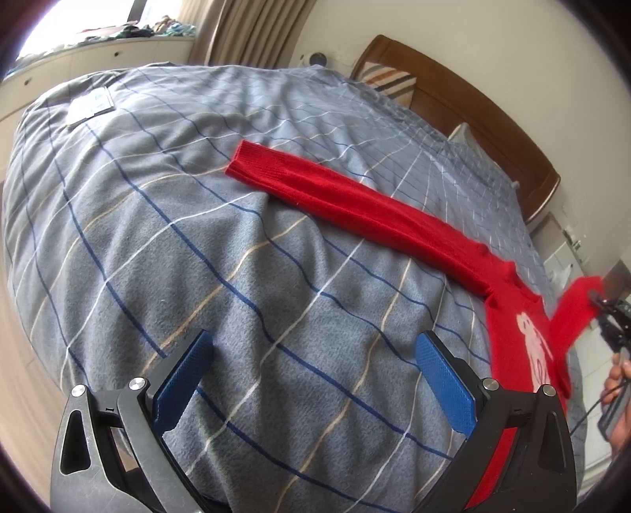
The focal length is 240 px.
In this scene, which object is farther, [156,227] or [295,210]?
[295,210]

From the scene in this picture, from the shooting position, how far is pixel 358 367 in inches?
4.96

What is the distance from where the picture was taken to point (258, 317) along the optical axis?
4.66 inches

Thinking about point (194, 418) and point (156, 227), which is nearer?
point (194, 418)

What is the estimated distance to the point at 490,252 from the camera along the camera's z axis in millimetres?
365

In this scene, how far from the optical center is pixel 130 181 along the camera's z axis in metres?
0.133

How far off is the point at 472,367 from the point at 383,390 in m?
0.109

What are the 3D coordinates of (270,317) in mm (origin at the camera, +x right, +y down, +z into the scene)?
(-21, 29, 123)

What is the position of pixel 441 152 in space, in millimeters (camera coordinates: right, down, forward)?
(617, -526, 958)

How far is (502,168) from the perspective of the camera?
4.115ft

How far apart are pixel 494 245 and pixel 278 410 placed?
1.803ft

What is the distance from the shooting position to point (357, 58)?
141.7cm

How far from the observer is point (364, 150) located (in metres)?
0.378

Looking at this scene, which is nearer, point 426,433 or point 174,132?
point 426,433

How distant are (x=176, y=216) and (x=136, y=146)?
107mm

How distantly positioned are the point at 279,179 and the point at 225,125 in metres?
0.124

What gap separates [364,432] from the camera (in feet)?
0.344
